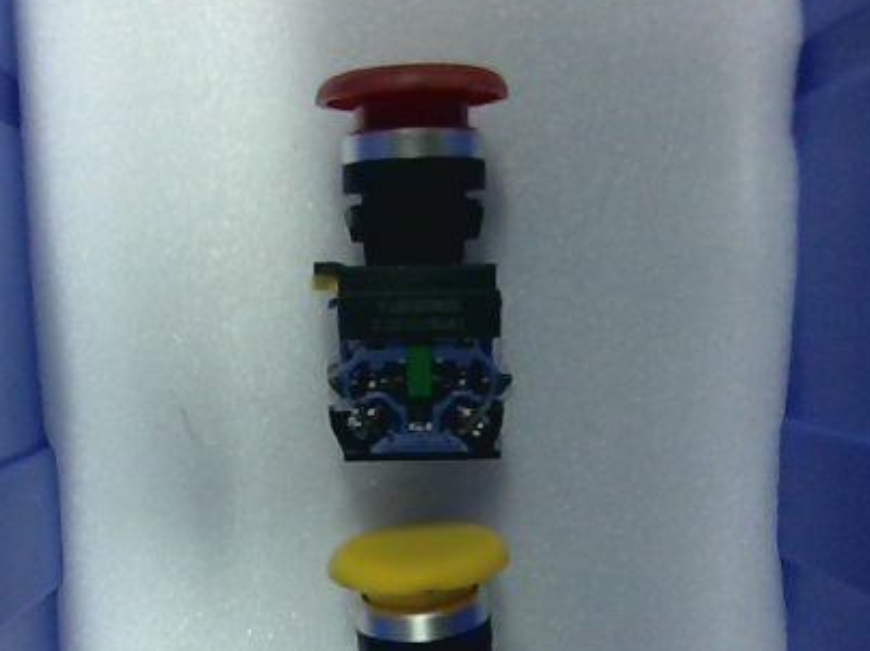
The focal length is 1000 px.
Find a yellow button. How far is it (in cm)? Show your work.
Location: (403, 565)
Edge pixels: (330, 566), (505, 566)
Span in the image = 505 - 330 = 175 px
Real span ≈ 3.8 cm
Depth = focal length · real span / span in the image = 1000 · 3.8 / 175 = 21.7 cm
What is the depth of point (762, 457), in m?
0.232
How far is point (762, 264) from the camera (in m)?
0.226
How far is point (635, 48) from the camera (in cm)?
22.2
